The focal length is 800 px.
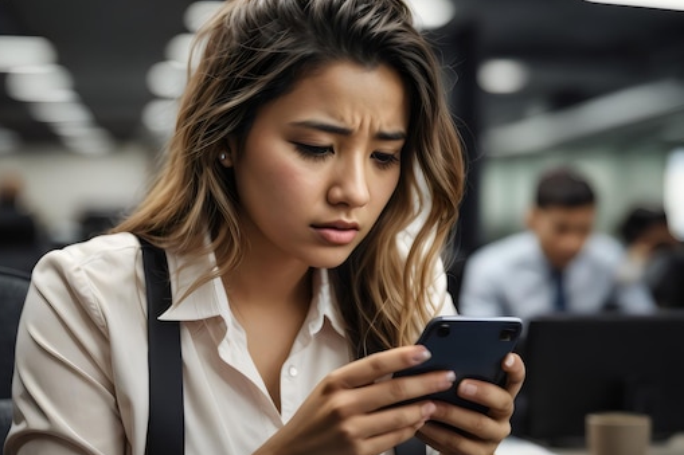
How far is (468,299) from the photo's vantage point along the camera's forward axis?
3788 mm

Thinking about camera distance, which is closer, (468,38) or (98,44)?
(468,38)

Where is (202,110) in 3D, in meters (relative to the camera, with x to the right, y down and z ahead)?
(-0.22, -0.18, 1.24)

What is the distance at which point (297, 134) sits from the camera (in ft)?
3.79

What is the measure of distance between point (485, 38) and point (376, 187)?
7238mm

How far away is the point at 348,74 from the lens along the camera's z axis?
1.18 metres

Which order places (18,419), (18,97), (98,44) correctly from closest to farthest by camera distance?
(18,419), (98,44), (18,97)

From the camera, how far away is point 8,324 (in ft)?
4.52

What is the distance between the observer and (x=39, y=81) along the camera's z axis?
10201mm

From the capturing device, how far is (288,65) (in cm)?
116

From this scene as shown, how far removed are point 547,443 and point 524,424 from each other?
106 mm

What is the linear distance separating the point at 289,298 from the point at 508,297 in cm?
250

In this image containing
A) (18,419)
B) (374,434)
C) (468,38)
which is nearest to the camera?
(374,434)

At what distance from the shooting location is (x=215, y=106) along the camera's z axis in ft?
4.00

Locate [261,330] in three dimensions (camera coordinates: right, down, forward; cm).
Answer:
(-14, 17, 134)

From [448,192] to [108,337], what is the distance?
590 mm

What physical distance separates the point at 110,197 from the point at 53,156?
5.15ft

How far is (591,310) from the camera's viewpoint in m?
3.72

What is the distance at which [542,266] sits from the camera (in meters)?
3.75

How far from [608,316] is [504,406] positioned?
85 centimetres

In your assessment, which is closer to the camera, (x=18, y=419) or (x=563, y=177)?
(x=18, y=419)

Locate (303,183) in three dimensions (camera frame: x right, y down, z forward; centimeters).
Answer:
(-6, -6, 115)
